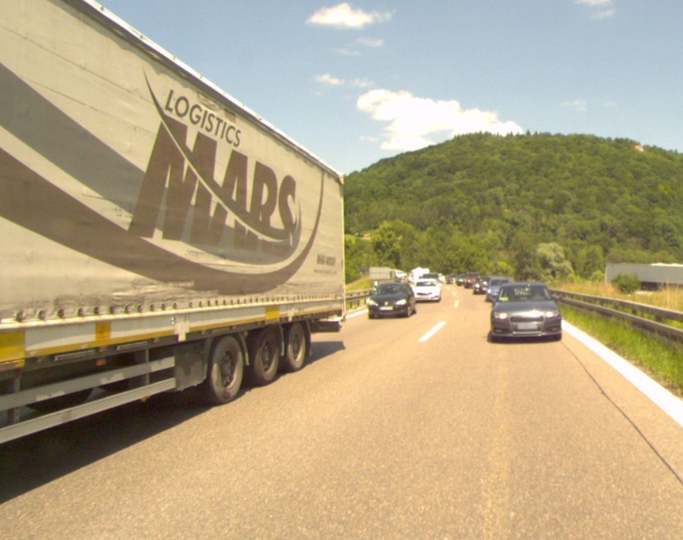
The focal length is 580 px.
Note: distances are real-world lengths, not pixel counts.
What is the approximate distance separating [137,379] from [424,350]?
24.9ft

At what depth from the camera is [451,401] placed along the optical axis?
25.6 ft

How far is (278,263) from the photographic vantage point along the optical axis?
9949 millimetres

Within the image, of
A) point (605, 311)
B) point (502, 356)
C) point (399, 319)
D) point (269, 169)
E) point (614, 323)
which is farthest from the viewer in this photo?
point (399, 319)

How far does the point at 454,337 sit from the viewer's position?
52.6 feet

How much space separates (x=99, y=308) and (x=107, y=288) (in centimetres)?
20

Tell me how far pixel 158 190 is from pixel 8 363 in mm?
2442

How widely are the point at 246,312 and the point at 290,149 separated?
3251mm

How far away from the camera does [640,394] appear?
705 cm

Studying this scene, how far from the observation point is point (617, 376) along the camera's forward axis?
8507mm

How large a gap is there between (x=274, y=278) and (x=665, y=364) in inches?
242

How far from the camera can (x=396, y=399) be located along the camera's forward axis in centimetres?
820

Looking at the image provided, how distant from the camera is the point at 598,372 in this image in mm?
8985

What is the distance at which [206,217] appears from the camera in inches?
308

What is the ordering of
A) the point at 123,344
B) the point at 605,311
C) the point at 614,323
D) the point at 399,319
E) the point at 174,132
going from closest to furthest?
1. the point at 123,344
2. the point at 174,132
3. the point at 614,323
4. the point at 605,311
5. the point at 399,319

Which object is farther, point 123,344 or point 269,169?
point 269,169

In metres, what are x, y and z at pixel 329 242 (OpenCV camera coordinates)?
(-0.09, -0.56, 12.68)

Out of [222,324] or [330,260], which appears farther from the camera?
[330,260]

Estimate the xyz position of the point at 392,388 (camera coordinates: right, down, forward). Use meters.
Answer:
(0.83, 1.82, 9.06)

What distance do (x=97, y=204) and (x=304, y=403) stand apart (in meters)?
3.85

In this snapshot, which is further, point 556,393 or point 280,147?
point 280,147

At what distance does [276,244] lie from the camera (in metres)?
9.95

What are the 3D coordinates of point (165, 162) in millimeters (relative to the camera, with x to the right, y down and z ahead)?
(-1687, -1120, 7044)
